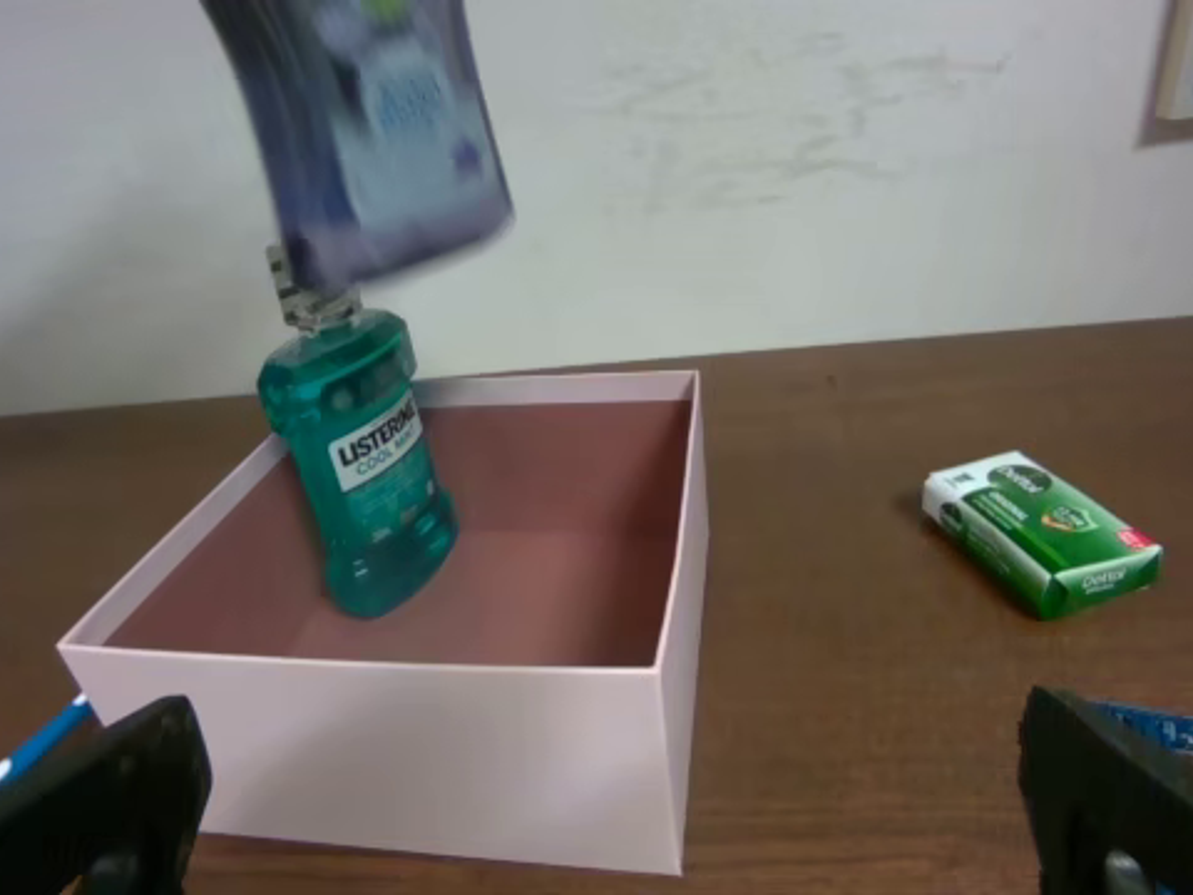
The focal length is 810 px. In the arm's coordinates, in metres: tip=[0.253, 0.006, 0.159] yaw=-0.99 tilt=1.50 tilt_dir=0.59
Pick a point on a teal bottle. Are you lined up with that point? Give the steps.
Teal bottle: at (336, 376)
Where the gripper would land if lowered vertically: below the image
Offset right in the image ≈ -0.113 m
Offset up in the image ≈ 0.240 m
Image right, in the arm's axes = (cos(yaw), sin(yaw)) = (cos(-0.99), sin(-0.99)) = (0.549, -0.836)
Image up, in the arm's axes = (-sin(yaw), cos(yaw)) = (0.836, 0.549)
Move = offset right × image right + offset up × image up = -0.113 × (0.549, -0.836) + 0.240 × (0.836, 0.549) = (0.139, 0.226) m
New position = tip + move = (0.253, 0.006) + (0.139, 0.226) = (0.392, 0.232) m
Length of the move = √(0.139² + 0.226²) = 0.265 m
Lined up (within 0.02 m)? 0.265 ≥ 0.02, so no
